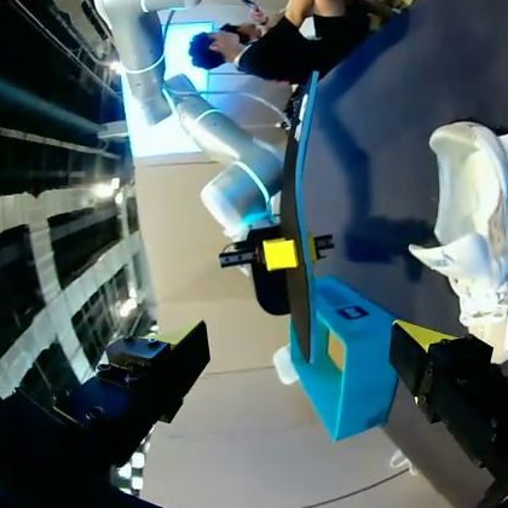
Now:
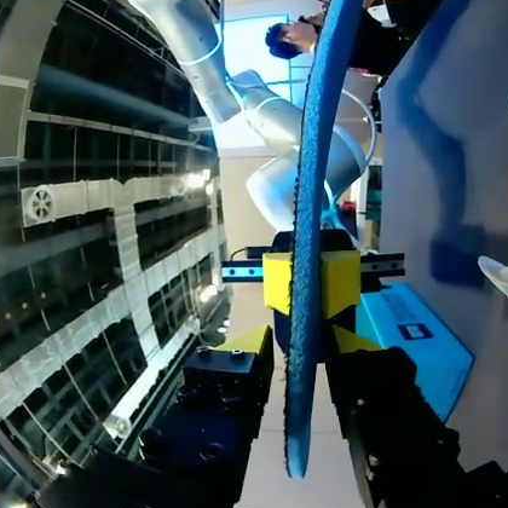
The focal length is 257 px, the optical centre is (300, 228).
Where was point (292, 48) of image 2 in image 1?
[217, 58]
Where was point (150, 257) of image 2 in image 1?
[67, 274]
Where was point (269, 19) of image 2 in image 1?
[194, 27]
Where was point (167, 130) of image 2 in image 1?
[78, 137]
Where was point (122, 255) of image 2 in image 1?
[41, 275]
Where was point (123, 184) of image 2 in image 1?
[37, 197]
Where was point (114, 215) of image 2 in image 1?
[29, 232]
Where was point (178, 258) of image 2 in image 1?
[94, 273]
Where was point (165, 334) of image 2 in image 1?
[93, 355]
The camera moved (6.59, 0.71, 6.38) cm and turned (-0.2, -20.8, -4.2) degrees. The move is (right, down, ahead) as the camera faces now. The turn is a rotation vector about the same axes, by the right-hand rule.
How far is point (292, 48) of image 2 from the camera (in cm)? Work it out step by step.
Match in image 1: (217, 58)
Lens distortion: too large to triangulate
Depth ≈ 115.6 cm
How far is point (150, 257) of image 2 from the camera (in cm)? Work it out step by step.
Match in image 1: (67, 274)
Lens distortion: too large to triangulate
Depth ≈ 507.3 cm
